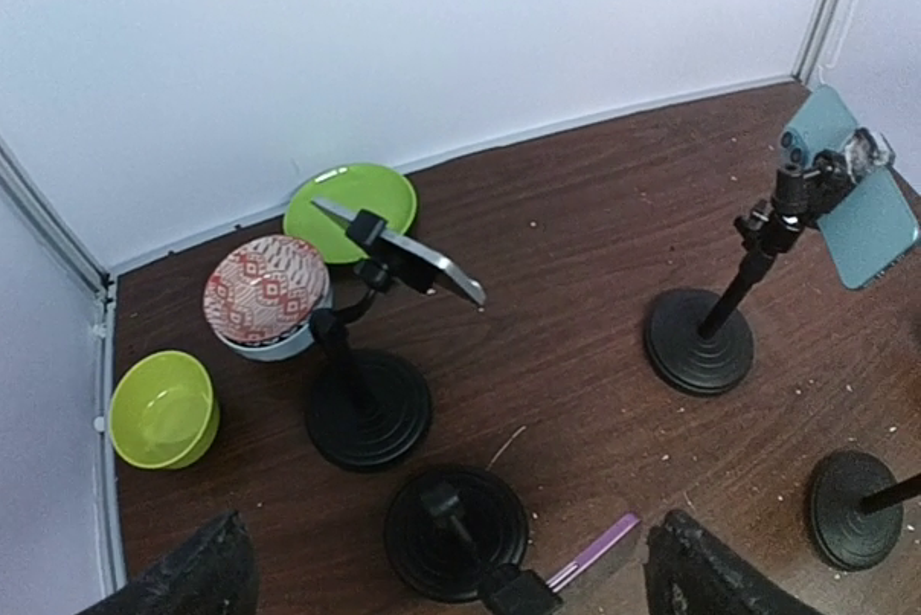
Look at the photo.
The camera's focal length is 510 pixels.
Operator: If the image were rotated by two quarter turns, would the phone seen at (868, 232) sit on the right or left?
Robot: left
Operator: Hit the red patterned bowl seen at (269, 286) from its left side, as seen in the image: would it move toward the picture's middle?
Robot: yes
